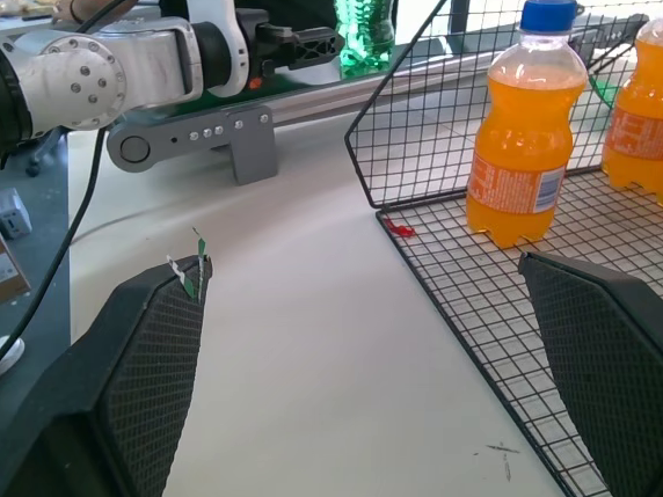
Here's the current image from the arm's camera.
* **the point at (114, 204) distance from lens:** 0.412 m
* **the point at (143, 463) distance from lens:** 0.065 m
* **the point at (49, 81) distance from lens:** 0.263 m
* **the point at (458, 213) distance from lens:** 0.369 m
